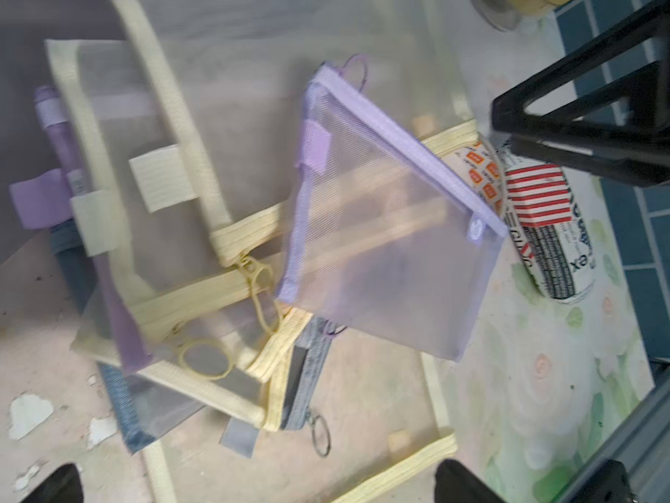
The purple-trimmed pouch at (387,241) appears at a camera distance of 226 mm.
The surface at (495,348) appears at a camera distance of 367 mm.
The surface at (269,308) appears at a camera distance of 177 mm.
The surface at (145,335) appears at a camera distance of 137 mm.
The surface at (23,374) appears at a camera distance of 152 mm.
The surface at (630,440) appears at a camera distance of 481 mm.
